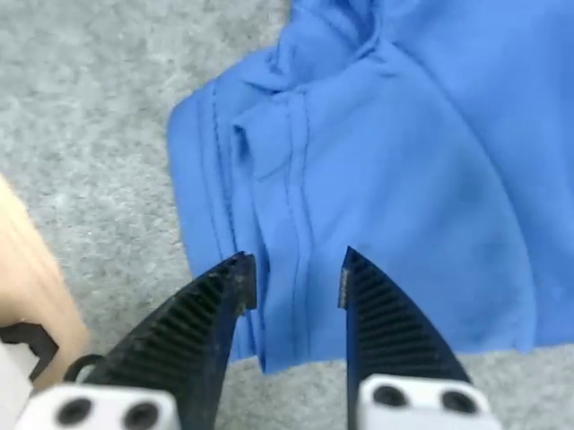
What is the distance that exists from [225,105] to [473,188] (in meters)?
0.080

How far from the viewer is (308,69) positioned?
0.115 meters

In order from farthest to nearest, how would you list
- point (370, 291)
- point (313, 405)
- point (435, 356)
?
point (313, 405) → point (370, 291) → point (435, 356)

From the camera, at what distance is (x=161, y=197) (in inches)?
5.37

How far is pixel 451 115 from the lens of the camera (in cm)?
11.8

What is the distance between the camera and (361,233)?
132 mm

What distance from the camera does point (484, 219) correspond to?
13.2 cm

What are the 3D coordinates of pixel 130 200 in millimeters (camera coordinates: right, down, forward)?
(-50, -3, 136)

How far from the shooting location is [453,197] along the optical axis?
129 mm

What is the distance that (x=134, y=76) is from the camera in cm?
12.0

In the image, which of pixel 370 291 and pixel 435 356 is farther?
pixel 370 291

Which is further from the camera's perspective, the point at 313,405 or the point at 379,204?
the point at 313,405

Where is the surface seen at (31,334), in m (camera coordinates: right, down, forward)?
(-0.095, 0.047, 0.154)

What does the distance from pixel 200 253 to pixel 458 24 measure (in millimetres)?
105

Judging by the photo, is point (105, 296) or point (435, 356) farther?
point (105, 296)

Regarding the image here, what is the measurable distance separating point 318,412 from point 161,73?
0.159 metres

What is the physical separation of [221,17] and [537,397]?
214 millimetres

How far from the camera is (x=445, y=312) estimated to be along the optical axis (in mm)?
146

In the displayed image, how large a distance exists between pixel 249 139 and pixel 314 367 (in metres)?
0.108

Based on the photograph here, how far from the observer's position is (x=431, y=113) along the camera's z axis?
0.118m

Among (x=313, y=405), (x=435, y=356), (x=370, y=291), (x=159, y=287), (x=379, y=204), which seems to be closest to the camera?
(x=435, y=356)

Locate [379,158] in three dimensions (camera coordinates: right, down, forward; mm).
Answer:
(30, -16, 123)
